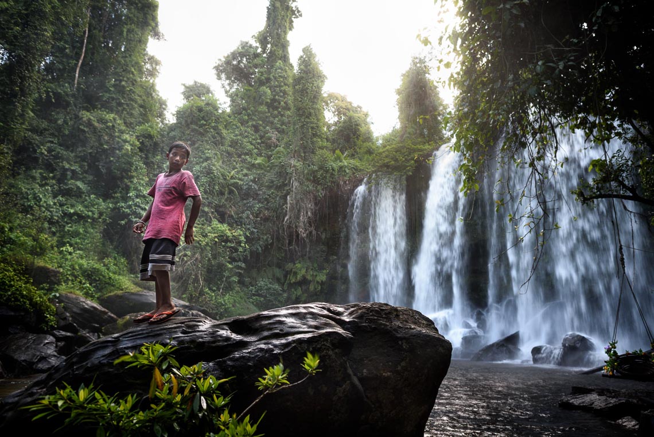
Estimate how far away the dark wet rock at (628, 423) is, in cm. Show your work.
Edge pixels: (615, 420), (637, 430)
Real size ≈ 22.8 cm
Size in pixels = √((637 − 615)² + (430 − 420)²) = 24 px
Focal length ≈ 360 px
Distance from the camera = focal length × real size / size in pixels = 360 × 22.8 / 24 = 342.0 cm
